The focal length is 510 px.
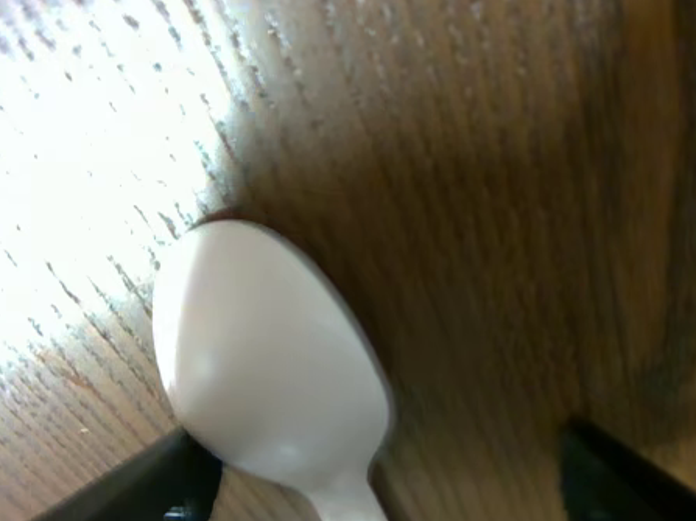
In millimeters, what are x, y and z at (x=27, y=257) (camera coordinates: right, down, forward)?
(-47, 0, 78)

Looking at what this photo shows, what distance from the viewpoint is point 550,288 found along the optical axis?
7.5 centimetres

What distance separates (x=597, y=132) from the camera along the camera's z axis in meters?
0.063

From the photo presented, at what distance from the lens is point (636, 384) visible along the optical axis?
8.4 cm

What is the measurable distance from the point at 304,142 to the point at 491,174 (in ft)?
0.082

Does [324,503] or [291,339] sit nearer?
[291,339]

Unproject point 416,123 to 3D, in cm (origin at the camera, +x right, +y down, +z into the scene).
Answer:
(0.9, -1.7, 6.4)

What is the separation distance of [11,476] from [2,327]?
0.135 feet

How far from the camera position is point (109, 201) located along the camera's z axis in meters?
0.072

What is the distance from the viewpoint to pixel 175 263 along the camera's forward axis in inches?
2.85

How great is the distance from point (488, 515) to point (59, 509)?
8.1 centimetres

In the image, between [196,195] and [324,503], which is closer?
[196,195]

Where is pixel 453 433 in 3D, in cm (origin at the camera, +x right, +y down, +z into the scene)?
(2.0, 3.2, 9.3)

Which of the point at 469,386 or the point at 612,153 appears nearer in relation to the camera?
the point at 612,153

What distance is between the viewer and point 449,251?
0.239 ft

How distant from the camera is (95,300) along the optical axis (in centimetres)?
8.1

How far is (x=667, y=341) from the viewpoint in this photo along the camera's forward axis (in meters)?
0.079

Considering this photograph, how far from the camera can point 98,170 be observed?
0.070 meters

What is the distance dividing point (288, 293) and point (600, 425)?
6.3 cm

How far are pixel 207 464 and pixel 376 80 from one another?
0.073 meters
